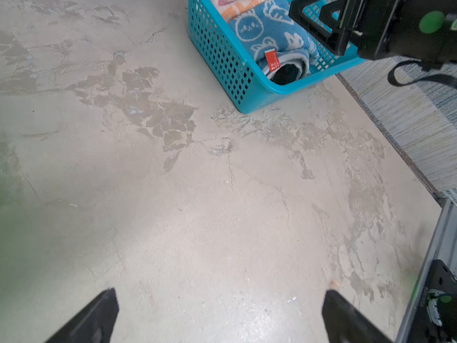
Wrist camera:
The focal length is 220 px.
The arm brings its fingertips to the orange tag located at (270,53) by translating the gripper 8 cm right, 7 cm up and 29 cm forward.
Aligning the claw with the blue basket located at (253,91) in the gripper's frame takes 5 cm right and 2 cm up.
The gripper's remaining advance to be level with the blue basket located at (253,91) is 27 cm.
